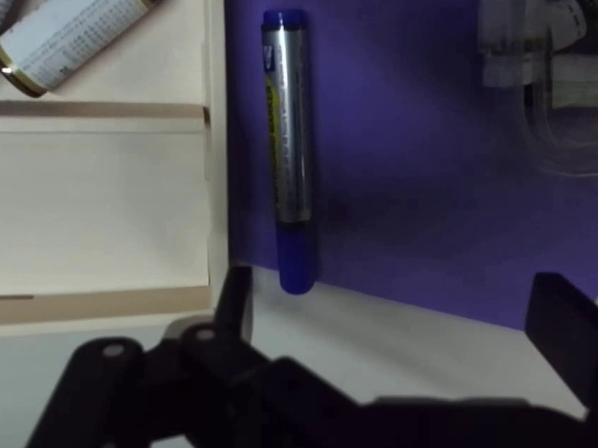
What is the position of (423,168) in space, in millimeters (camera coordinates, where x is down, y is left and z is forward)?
(-28, -62, 257)

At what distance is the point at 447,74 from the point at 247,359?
18.7 centimetres

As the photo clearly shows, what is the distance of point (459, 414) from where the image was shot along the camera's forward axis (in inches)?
3.69

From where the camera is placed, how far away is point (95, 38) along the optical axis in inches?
7.50

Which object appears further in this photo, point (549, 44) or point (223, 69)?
point (549, 44)

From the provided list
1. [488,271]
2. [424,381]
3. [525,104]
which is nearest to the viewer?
[525,104]

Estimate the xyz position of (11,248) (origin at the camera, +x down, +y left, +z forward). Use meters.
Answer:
(0.011, 0.128, 0.230)

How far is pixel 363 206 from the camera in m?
0.258

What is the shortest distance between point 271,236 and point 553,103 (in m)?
0.145

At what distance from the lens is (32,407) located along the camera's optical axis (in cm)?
26.3

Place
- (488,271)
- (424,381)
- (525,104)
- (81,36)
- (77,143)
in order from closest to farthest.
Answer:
1. (81,36)
2. (77,143)
3. (525,104)
4. (488,271)
5. (424,381)

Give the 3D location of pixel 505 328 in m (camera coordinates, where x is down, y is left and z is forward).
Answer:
(0.062, -0.123, 0.307)

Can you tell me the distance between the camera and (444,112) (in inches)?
9.78

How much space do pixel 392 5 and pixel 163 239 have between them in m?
0.147

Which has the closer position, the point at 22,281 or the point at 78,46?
the point at 78,46

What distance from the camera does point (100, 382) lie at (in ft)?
0.319

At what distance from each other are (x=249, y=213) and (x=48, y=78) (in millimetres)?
101

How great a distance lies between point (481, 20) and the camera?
0.229 metres

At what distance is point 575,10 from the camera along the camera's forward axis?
0.726 ft

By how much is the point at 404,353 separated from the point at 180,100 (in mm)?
186

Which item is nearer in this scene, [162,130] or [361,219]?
[162,130]

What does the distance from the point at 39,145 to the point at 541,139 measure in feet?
0.760

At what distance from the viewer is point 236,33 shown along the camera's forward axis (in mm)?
218
